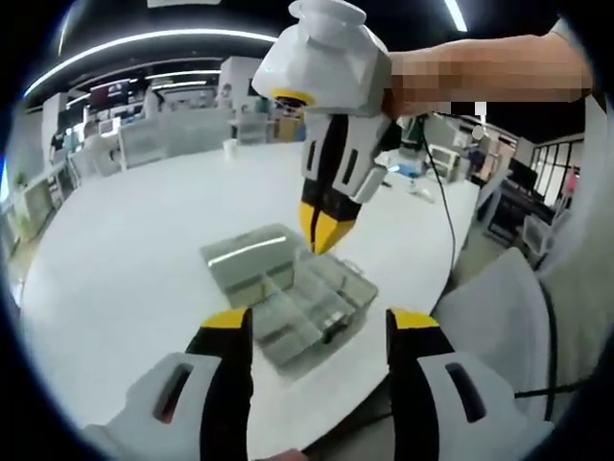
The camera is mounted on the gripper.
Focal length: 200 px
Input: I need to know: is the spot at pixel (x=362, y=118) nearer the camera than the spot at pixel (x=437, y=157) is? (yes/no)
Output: yes
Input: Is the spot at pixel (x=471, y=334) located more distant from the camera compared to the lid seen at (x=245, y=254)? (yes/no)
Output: no
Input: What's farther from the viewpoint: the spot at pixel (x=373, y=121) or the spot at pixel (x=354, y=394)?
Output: spot at pixel (x=354, y=394)
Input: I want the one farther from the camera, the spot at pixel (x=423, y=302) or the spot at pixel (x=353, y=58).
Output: spot at pixel (x=423, y=302)
